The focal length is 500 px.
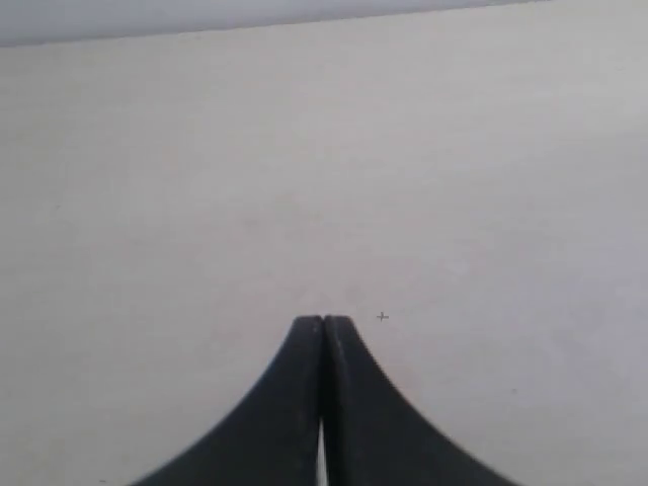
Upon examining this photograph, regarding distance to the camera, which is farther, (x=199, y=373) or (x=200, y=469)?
(x=199, y=373)

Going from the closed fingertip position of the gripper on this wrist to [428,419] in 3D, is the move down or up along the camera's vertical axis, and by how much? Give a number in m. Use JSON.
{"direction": "down", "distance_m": 0.103}

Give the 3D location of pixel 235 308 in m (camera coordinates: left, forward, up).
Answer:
(0.066, 0.377, -0.066)

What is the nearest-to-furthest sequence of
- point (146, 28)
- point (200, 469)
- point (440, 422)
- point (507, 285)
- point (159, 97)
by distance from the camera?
point (200, 469)
point (440, 422)
point (507, 285)
point (159, 97)
point (146, 28)

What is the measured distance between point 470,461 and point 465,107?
511 millimetres

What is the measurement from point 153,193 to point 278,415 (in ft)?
1.272

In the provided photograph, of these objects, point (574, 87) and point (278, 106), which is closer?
point (278, 106)

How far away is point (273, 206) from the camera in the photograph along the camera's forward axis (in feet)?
1.432

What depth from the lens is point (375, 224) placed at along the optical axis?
0.434m

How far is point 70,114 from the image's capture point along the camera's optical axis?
480 mm

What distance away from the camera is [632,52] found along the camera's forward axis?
62.1 centimetres

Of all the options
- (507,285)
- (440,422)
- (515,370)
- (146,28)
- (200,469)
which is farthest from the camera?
(146,28)

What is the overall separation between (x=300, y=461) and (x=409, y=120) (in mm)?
481

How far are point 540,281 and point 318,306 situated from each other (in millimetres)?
185

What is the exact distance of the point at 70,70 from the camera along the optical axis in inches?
20.38

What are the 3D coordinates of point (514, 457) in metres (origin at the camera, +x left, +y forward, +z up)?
(-0.127, 0.332, -0.156)

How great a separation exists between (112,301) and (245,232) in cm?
11.3

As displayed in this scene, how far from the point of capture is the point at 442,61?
579 mm

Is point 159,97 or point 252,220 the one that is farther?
point 159,97

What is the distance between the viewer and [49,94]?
494mm

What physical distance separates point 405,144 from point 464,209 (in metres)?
0.091

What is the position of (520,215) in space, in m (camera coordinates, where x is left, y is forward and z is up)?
(-0.180, 0.453, 0.005)

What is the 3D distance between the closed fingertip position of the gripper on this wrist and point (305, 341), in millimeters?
21

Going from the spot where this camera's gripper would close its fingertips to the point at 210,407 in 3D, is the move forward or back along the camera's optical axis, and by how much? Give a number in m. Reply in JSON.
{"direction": "forward", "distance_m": 0.215}

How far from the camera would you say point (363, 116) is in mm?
514

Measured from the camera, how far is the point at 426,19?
629mm

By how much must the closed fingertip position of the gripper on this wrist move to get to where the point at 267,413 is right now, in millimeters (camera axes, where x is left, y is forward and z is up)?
(10, -44, 3)
